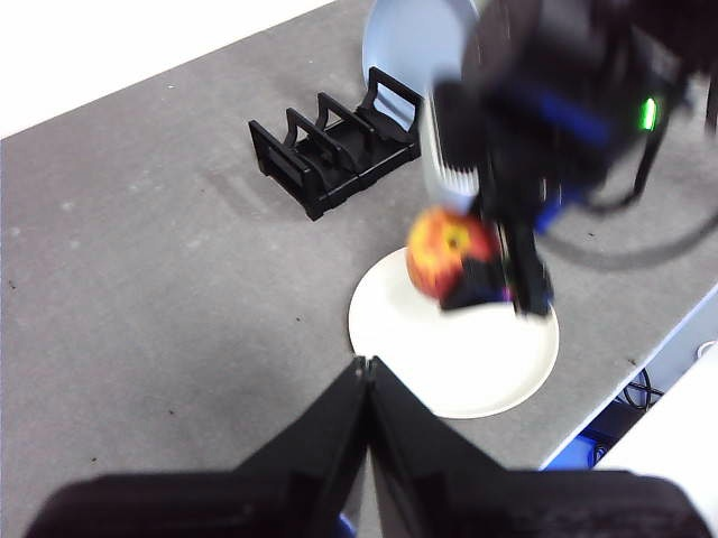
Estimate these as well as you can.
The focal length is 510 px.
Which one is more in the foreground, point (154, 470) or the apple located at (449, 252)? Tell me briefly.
the apple located at (449, 252)
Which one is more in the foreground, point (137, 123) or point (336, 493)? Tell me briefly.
point (336, 493)
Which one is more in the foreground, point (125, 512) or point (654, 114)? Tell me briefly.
point (125, 512)
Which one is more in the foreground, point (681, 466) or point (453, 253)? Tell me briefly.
point (453, 253)
